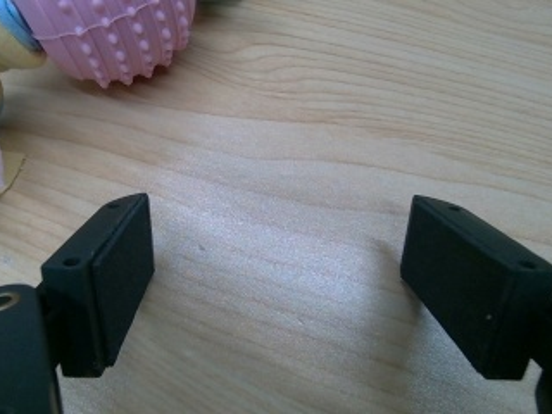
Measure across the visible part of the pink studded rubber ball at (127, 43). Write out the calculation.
Physical span ≈ 4.3 cm
Endpoints: (40, 43), (185, 43)
Span in pixels = 185 - 40 = 145 px
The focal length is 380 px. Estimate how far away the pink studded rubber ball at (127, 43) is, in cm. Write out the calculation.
Depth = focal length × physical span / span in pixels = 380 × 4.3 / 145 = 11.3 cm
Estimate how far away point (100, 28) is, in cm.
10.2
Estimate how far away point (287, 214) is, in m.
0.113
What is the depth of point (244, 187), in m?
0.118
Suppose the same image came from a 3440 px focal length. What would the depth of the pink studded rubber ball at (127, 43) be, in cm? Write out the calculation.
Depth = focal length × physical span / span in pixels = 3440 × 4.3 / 145 = 102.0 cm
